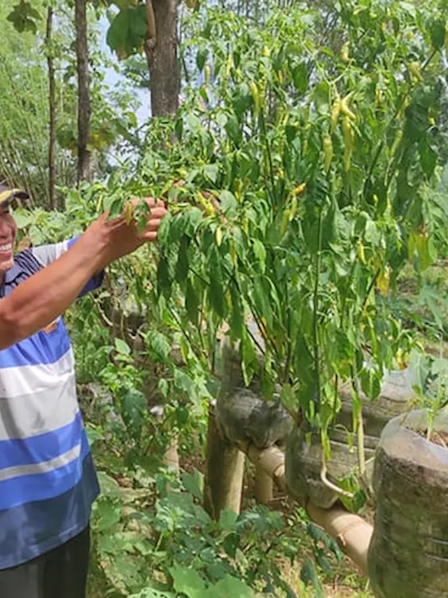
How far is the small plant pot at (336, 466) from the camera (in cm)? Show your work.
Opposite edges: (287, 437), (350, 473)
True size ≈ 20.3 cm
Size in the image = √((350 − 287)² + (473 − 437)²) = 73 px
Focal length ≈ 740 px
Distance from the camera = focal length × true size ÷ size in the image = 740 × 20.3 ÷ 73 = 205.8 cm
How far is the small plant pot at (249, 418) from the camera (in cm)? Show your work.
Opposite edges: (217, 418), (292, 418)
True size ≈ 26.2 cm
Size in the image = 292 − 217 = 75 px
Distance from the camera = focal length × true size ÷ size in the image = 740 × 26.2 ÷ 75 = 258.5 cm
